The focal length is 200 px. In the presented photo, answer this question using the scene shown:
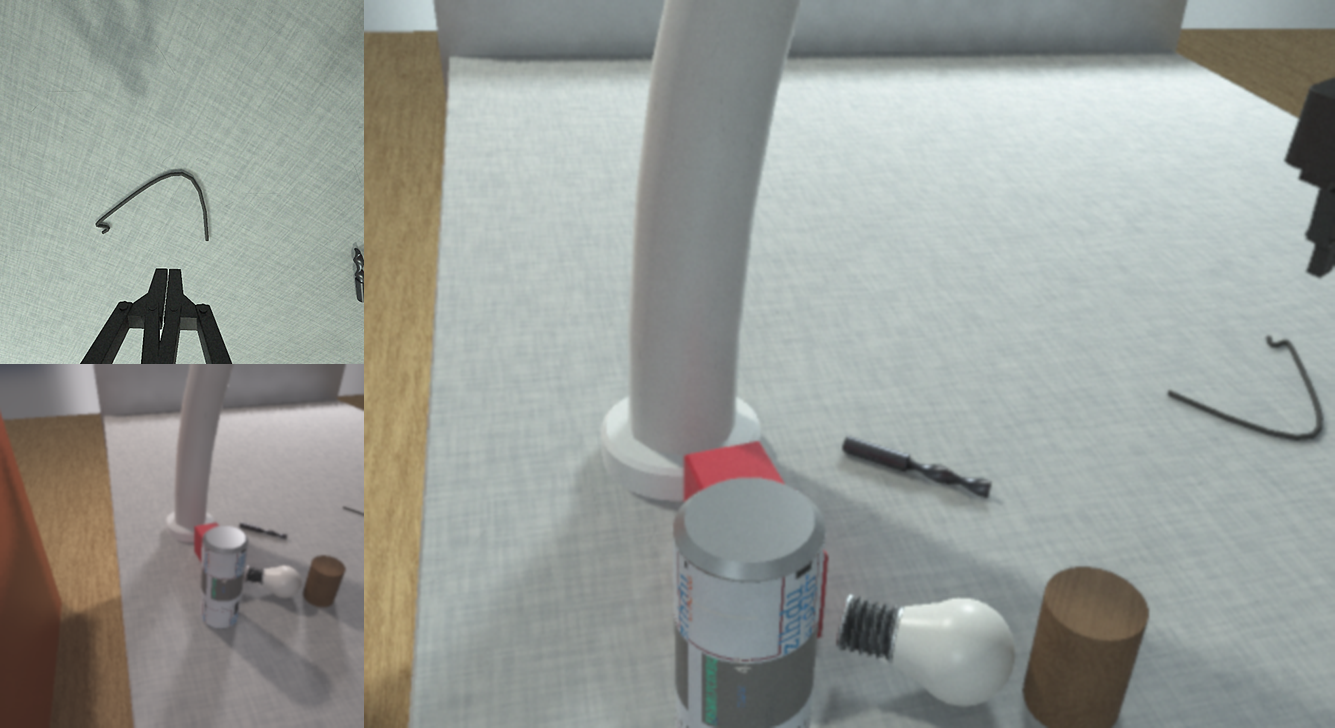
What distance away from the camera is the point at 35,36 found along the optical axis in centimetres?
17.3

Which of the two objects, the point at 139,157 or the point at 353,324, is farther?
the point at 353,324

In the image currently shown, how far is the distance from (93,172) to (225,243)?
0.577 feet

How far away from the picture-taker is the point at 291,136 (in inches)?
7.78

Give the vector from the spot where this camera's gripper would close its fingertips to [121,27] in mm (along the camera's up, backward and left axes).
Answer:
(188, -33, 41)

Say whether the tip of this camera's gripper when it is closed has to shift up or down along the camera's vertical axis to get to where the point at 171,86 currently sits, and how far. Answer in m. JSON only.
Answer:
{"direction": "up", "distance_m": 0.147}

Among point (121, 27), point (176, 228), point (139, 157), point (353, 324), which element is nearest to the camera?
point (121, 27)

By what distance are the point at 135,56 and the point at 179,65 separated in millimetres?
39

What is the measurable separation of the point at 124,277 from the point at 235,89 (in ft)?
0.889

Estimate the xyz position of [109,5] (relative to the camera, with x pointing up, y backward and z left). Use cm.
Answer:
(14.1, -16.2, 5.7)

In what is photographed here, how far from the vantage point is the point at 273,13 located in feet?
0.525

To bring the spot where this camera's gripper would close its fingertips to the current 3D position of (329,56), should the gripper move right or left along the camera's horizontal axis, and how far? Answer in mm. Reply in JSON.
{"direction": "right", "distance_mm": 132}

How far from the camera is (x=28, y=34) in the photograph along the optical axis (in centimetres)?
17.2

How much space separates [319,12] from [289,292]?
314 millimetres

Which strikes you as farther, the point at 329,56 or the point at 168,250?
the point at 168,250

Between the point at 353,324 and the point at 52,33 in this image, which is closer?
the point at 52,33

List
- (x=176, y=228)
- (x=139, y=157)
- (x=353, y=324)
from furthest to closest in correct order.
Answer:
(x=353, y=324)
(x=176, y=228)
(x=139, y=157)

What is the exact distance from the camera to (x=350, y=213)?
9.05 inches

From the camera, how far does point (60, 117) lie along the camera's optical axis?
0.200m

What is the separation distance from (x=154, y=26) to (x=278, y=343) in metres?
0.460

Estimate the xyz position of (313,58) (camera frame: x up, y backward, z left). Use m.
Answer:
(0.103, -0.171, -0.110)

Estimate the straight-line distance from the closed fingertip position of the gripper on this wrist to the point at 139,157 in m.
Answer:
0.121

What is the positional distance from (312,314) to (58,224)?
0.378m

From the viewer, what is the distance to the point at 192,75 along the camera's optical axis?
0.180 m

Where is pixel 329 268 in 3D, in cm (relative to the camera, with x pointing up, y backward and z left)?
(-11.1, -26.3, -19.0)

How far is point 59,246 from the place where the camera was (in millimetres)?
267

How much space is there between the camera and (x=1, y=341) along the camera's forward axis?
1.191 feet
